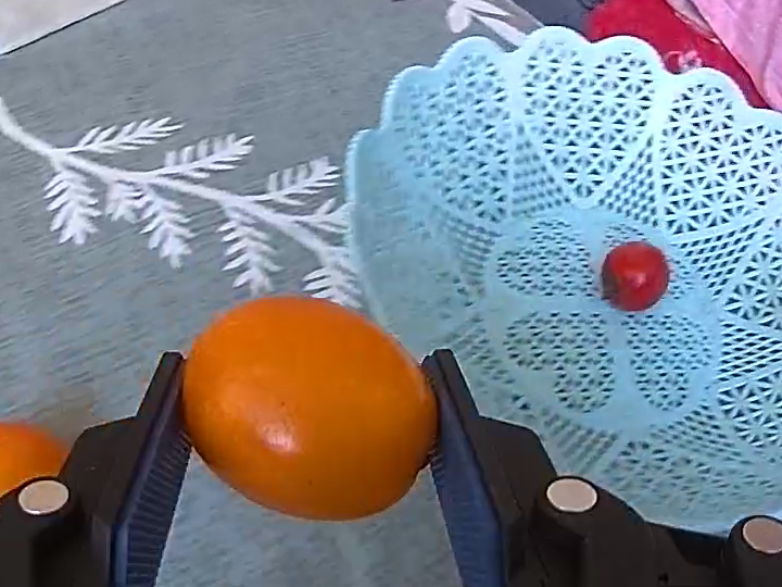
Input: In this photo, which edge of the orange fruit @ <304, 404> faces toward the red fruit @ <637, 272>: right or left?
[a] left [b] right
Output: b
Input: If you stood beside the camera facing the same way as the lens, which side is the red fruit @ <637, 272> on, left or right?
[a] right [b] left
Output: a
